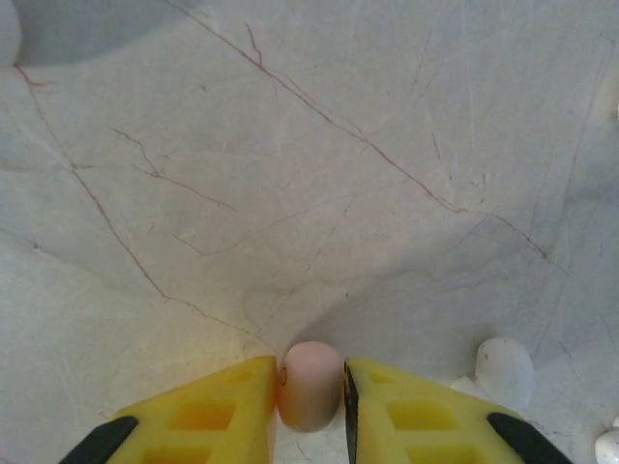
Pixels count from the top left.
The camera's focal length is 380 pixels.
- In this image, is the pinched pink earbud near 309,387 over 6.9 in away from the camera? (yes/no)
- No
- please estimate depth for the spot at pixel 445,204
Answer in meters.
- Somewhere near 0.095 m.
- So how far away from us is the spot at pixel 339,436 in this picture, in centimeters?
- It's about 10.7 cm away.
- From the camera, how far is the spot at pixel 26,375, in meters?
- Roughly 0.077 m from the viewpoint.
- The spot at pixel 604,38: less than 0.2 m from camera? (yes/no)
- Yes
